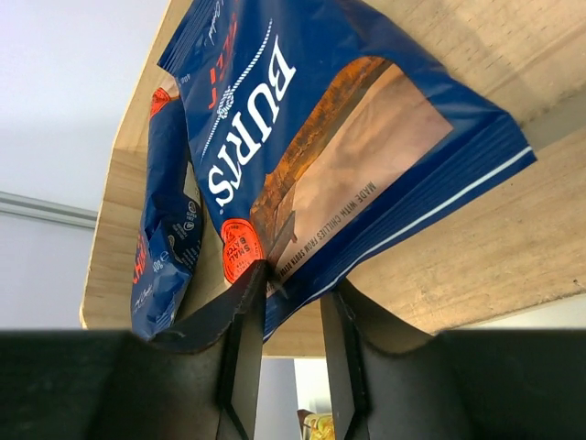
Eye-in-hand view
the spot at (477, 338) vs the spot at (63, 130) nearer ... The spot at (477, 338)
the spot at (548, 216)/the spot at (313, 296) closer to camera ... The spot at (313, 296)
range to the spot at (314, 71) ... 114 mm
deeper of the spot at (275, 36) and the spot at (367, 124) ... The spot at (275, 36)
the spot at (477, 338)–the spot at (275, 36) distance ... 125 mm
Distance (the spot at (313, 296), the spot at (63, 130)) ... 562 mm
the spot at (367, 124) distance from the spot at (548, 216) ... 239 mm
